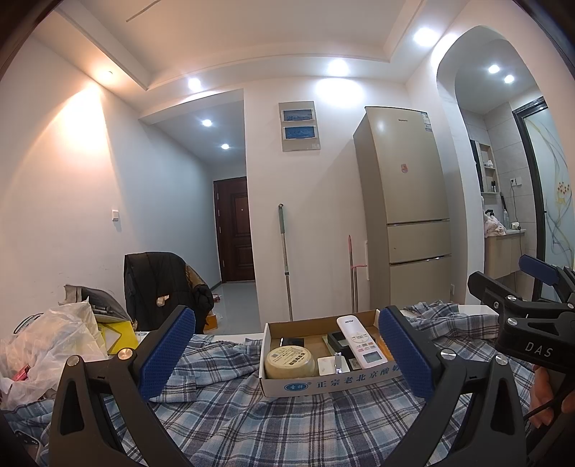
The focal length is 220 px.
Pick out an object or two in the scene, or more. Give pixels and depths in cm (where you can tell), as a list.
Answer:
- plastic bag [47,345]
- cardboard box [323,382]: 24.9 cm

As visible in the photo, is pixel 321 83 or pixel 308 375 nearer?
pixel 308 375

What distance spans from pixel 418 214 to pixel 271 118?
1.429 m

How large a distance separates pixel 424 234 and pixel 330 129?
1163 mm

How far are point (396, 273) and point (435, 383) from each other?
1.375 meters

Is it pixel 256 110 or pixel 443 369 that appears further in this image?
pixel 256 110

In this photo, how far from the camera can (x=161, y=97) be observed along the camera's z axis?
1.634m

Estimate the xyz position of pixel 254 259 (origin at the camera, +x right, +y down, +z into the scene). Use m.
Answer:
(-0.268, 0.134, 1.776)

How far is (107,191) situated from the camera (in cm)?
143.4

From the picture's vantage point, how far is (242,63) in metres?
1.422

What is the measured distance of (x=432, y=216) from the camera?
4.019 ft

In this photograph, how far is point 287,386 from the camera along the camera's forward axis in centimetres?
24.9

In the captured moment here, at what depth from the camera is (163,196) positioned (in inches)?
96.67

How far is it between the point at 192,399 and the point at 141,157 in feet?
8.329

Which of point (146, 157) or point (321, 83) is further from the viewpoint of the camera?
point (146, 157)

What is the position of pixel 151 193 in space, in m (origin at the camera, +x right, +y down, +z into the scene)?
(-1.578, -0.571, 2.175)

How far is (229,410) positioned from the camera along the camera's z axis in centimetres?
22.3

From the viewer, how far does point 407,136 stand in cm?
120.4
